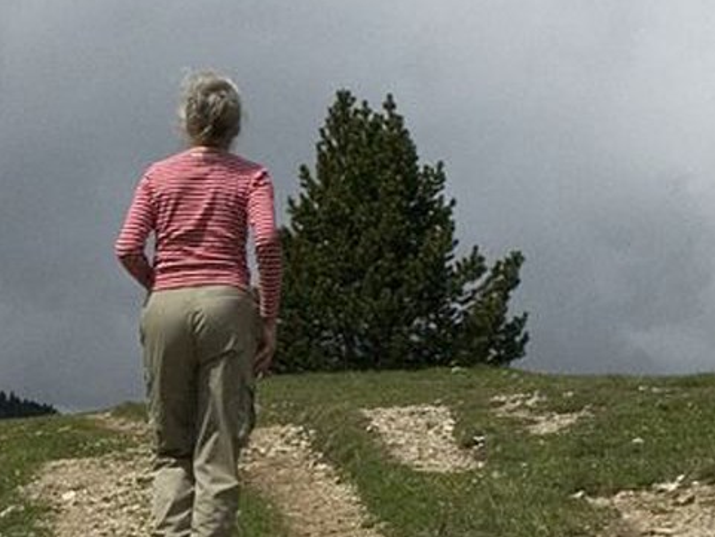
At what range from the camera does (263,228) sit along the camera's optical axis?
13.2 m

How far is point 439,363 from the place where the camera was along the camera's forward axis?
6855cm

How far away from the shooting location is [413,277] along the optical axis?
225 ft

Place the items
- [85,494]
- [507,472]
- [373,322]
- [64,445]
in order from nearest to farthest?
1. [507,472]
2. [85,494]
3. [64,445]
4. [373,322]

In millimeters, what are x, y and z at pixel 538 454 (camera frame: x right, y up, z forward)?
(2483, -2637, 27212)

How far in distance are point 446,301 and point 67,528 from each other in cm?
4516

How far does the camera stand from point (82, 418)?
1767 inches

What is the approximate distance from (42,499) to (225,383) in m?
16.2

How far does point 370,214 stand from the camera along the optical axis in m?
69.8

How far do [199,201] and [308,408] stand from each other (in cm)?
2721

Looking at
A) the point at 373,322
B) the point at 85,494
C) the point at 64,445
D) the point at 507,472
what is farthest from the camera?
the point at 373,322

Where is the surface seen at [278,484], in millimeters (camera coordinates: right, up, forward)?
(-1203, -3312, 28802)

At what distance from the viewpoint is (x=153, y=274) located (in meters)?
13.7

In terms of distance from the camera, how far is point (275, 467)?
31156 millimetres

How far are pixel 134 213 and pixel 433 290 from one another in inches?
2207

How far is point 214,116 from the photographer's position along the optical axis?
13611 mm

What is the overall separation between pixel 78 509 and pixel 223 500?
14.1 metres

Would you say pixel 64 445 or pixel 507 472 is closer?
pixel 507 472

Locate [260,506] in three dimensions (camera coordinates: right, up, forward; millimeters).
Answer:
(-1316, -3272, 25720)

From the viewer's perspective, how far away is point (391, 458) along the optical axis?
94.5ft

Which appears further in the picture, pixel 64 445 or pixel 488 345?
pixel 488 345

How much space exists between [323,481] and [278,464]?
3.07 meters

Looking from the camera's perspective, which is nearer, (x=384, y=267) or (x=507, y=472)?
(x=507, y=472)
